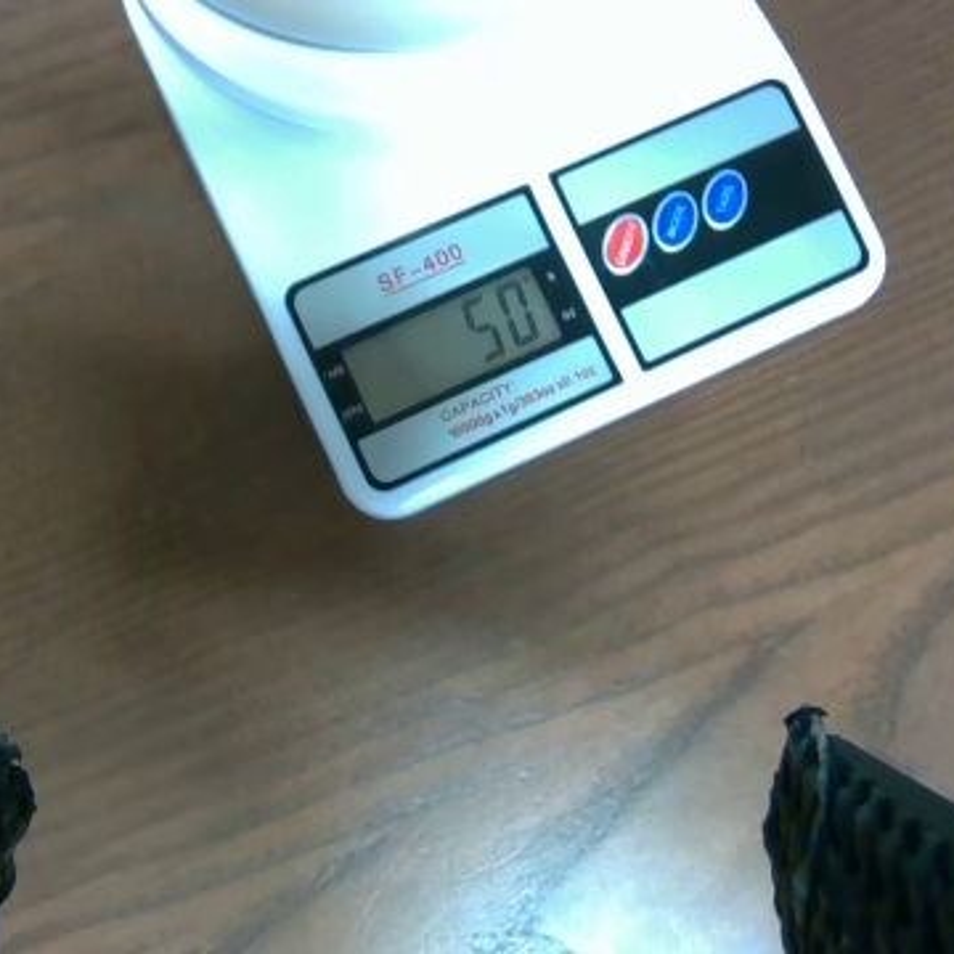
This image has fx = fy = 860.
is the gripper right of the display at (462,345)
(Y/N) N.
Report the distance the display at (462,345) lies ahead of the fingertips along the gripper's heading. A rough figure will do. About 5 in.
